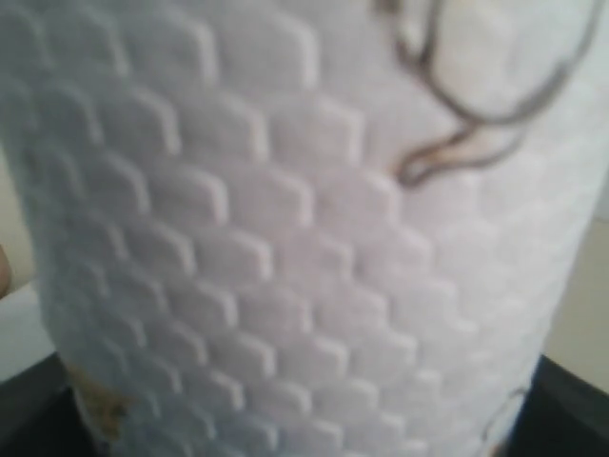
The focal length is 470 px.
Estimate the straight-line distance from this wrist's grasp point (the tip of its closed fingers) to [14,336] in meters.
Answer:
0.25

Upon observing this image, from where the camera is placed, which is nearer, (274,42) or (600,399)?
(274,42)

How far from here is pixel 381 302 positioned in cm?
5.4

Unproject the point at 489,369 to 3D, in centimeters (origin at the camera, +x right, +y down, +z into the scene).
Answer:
(2.5, 2.1, 6.3)

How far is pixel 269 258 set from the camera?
5.1 cm

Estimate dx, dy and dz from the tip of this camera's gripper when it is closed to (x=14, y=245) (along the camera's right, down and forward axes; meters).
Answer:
(-0.238, -0.003, 0.271)

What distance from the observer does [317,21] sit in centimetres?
4.3

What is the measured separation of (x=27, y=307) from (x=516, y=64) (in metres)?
0.34

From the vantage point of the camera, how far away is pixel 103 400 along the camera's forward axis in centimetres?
6.4

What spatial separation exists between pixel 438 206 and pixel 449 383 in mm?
25

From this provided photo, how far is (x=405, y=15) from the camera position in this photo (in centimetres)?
4.3

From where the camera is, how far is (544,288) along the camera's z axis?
62 millimetres

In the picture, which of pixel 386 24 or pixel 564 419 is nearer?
pixel 386 24

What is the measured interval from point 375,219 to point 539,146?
0.02 metres

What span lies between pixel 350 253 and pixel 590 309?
14.30 inches

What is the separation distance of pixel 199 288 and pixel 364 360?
0.071 ft

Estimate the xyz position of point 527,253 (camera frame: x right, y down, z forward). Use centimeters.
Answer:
(2.7, 0.5, 5.7)

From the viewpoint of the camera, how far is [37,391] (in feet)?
0.23

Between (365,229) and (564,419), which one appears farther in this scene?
(564,419)

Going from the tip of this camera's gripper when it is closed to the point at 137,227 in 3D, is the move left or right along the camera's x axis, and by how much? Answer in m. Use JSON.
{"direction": "left", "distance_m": 0.017}

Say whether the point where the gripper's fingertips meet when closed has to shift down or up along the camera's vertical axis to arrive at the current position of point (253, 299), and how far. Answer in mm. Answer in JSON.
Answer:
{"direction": "up", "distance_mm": 22}

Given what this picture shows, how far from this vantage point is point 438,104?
0.05m

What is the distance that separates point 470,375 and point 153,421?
0.138ft

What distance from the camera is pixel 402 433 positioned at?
0.06 metres

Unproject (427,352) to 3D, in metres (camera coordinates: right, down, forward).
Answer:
(0.015, 0.017, 0.058)
